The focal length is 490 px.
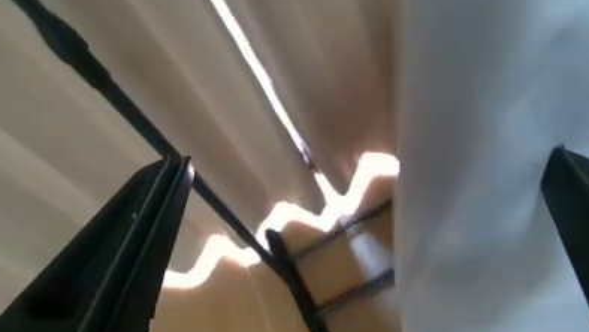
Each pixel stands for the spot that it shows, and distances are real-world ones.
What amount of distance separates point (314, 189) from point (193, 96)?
38.9 centimetres

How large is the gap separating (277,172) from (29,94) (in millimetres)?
515

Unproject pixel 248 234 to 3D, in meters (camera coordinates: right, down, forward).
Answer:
(-0.084, 0.126, 0.911)

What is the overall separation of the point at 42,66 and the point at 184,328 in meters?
0.727

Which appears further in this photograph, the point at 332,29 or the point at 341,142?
the point at 341,142

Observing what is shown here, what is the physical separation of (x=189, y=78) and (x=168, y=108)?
0.064 m

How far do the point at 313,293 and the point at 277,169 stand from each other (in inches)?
12.12

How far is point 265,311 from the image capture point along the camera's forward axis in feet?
3.811

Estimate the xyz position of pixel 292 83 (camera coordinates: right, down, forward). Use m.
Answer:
(-0.003, -0.153, 0.912)

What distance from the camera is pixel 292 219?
127.0 cm

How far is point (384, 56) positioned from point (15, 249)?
0.808 meters

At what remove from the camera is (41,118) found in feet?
2.586

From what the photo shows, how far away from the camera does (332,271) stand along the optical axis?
1158 mm

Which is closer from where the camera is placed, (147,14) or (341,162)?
(147,14)

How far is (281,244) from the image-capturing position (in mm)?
1245

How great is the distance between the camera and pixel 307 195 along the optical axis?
117.6cm

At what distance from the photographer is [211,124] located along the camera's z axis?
0.982 metres

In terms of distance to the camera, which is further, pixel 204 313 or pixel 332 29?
pixel 204 313

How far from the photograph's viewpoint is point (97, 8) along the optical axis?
72.4cm

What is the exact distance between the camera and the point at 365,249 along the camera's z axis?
1.159 meters

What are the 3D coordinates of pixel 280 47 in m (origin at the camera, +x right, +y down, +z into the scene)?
(-0.023, -0.202, 0.845)
